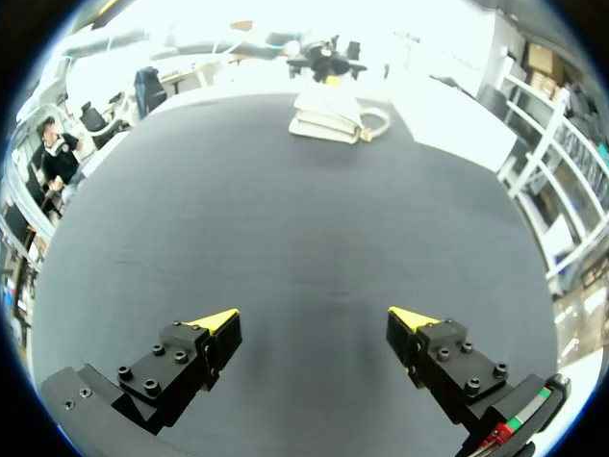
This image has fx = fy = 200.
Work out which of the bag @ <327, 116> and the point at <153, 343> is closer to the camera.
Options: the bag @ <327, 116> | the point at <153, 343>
the point at <153, 343>
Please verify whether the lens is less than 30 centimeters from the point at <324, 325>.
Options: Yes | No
Yes
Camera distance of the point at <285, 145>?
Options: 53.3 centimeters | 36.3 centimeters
36.3 centimeters
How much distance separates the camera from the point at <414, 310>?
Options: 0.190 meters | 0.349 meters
0.190 meters
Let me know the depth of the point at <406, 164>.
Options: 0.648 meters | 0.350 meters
0.350 meters
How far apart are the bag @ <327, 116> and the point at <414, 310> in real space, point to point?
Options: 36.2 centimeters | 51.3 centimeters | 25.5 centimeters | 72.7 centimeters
36.2 centimeters
